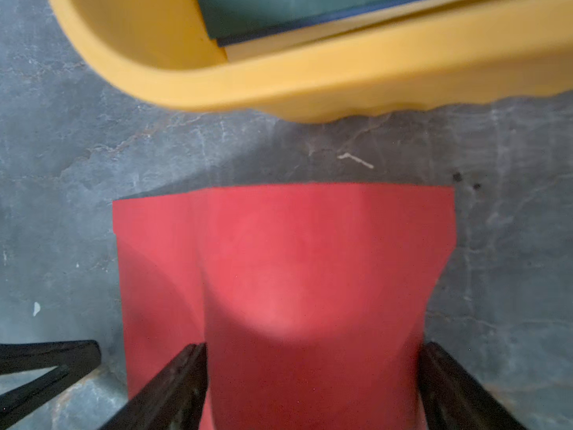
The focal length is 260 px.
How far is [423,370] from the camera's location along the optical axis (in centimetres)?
8.6

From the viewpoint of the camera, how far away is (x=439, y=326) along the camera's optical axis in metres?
0.091

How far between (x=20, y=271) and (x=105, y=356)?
95 millimetres

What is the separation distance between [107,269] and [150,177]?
0.060m

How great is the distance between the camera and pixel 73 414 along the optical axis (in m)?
0.191

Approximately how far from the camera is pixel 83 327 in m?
0.180

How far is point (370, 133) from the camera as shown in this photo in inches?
3.80

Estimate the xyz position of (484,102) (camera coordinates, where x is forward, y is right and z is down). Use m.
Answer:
(0.079, 0.065, -0.034)

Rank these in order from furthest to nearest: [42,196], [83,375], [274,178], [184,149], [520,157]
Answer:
1. [42,196]
2. [83,375]
3. [184,149]
4. [274,178]
5. [520,157]

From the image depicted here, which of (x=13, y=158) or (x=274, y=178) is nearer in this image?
(x=274, y=178)

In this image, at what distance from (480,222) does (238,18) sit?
0.106 metres

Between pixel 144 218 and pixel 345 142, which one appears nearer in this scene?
pixel 345 142

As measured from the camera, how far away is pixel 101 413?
0.585ft

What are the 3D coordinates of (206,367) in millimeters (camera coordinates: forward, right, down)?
(97, -27, 49)

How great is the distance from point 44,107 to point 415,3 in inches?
8.65

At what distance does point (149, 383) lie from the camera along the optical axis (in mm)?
80

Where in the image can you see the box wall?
(311, 90)

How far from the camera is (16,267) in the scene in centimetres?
20.8
